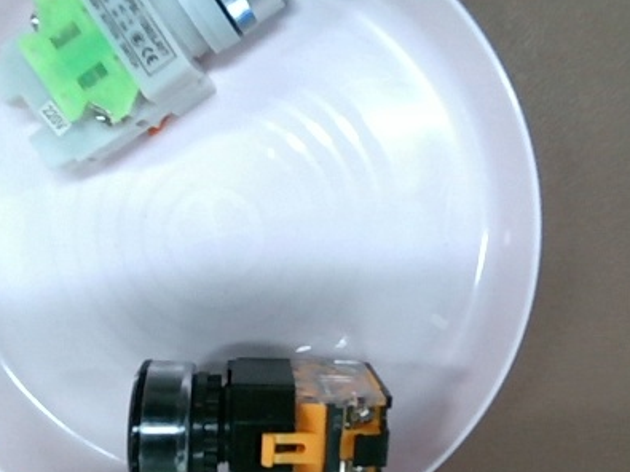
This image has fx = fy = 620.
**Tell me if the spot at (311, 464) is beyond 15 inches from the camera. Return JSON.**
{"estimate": false}

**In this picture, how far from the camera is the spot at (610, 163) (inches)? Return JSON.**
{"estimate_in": 7.2}

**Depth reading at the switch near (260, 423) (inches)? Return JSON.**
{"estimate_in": 6.2}

